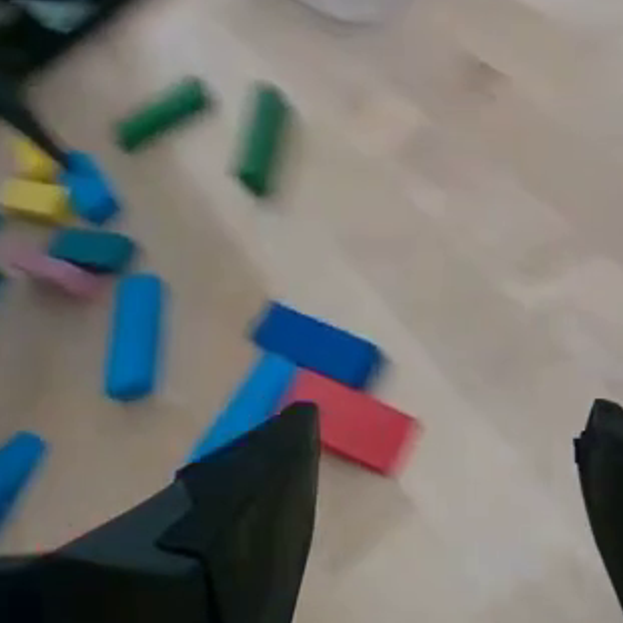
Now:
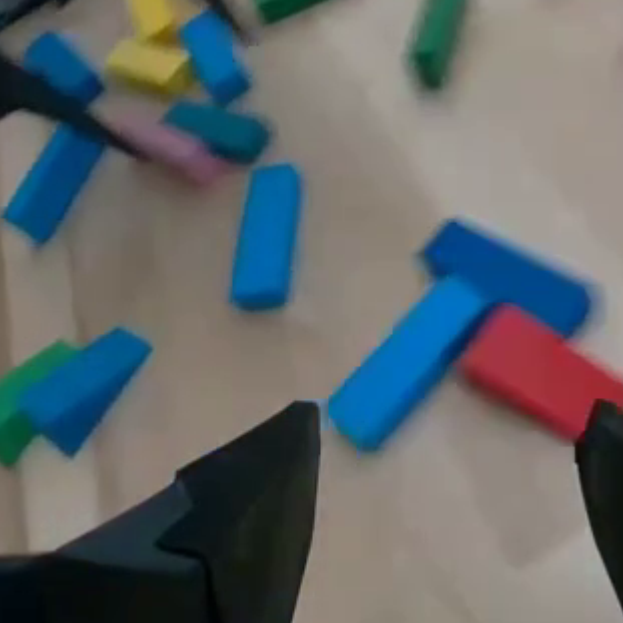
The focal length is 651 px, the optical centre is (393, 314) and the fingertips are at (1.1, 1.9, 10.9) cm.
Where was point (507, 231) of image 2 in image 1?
[321, 305]
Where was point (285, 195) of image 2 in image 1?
[146, 299]
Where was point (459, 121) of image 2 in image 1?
[286, 218]
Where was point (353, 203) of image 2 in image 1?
[207, 297]
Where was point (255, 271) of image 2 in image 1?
[125, 366]
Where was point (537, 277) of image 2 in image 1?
[338, 342]
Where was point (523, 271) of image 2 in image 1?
[328, 338]
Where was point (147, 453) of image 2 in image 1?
[47, 533]
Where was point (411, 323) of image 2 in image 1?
[246, 392]
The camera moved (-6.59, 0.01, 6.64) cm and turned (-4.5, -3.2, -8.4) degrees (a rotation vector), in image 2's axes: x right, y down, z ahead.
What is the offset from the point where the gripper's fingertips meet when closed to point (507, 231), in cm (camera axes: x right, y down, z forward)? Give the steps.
Same point in image 1: (321, 305)
Lens distortion: small
With the camera's turn undone = (321, 305) rotated by (4.5, 3.2, 8.4) degrees = (363, 246)
Shift in x = 363 - 507 = -144 px
Pixels from centre = 363 - 393 = -30 px
Depth = (focal length * move right - pixels from centre * move ahead) / shift = (651 * (-6.59) - (-30) * 6.64) / (-144) = (-4290.09 - (-199.2)) / (-144) = -4090.89 / (-144) = 28.4 cm
Right of the camera = (x - centre x) * depth / focal length = (507 - 393) * 28.4 / 651 = 5.0 cm
Down from the camera = (y - centre y) * depth / focal length = (231 - 314) * 28.4 / 651 = -3.6 cm
From the fingertips = (right, down, depth) - fingertips = (5.0, -3.6, 28.4) - (1.1, 1.9, 10.9) = (3.9, -5.5, 17.5) cm
Between the fingers? no
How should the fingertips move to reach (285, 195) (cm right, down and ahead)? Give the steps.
Same point in image 1: (146, 299)
Lens distortion: small
With the camera's turn undone = (146, 299) rotated by (4.5, 3.2, 8.4) degrees = (194, 216)
Shift in x = 194 - 285 = -91 px
Pixels from centre = 194 - 393 = -199 px
Depth = (focal length * move right - pixels from centre * move ahead) / shift = (651 * (-6.59) - (-199) * 6.64) / (-91) = (-4290.09 - (-1321.36)) / (-91) = -2968.73 / (-91) = 32.6 cm
Right of the camera = (x - centre x) * depth / focal length = (285 - 393) * 32.6 / 651 = -5.4 cm
Down from the camera = (y - centre y) * depth / focal length = (195 - 314) * 32.6 / 651 = -6.0 cm
From the fingertips = (right, down, depth) - fingertips = (-5.4, -6.0, 32.6) - (1.1, 1.9, 10.9) = (-6.5, -7.9, 21.7) cm
Between the fingers? no
